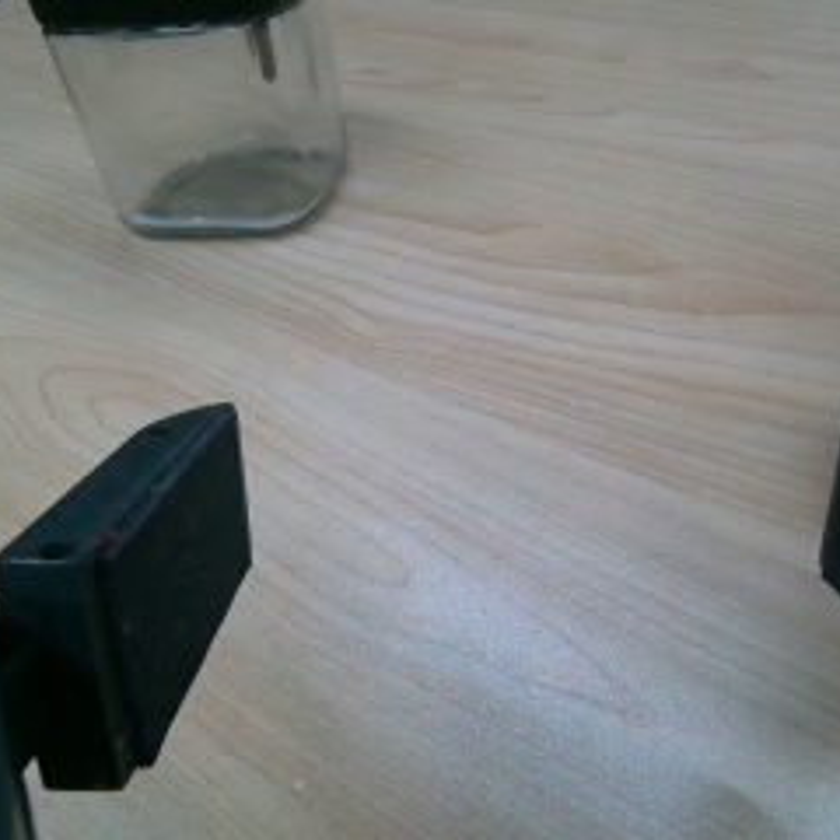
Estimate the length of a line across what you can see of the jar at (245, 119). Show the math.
Actual size ≈ 8.1 cm
Opposite edges: (78, 119), (344, 119)
Size in pixels = 344 − 78 = 266 px
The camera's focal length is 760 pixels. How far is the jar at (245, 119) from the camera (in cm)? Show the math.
Depth = focal length × actual size ÷ size in pixels = 760 × 8.1 ÷ 266 = 23.1 cm
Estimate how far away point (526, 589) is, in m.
0.145
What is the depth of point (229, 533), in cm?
9.2
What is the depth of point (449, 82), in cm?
34.7
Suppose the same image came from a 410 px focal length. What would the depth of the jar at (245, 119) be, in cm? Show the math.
Depth = focal length × actual size ÷ size in pixels = 410 × 8.1 ÷ 266 = 12.5 cm
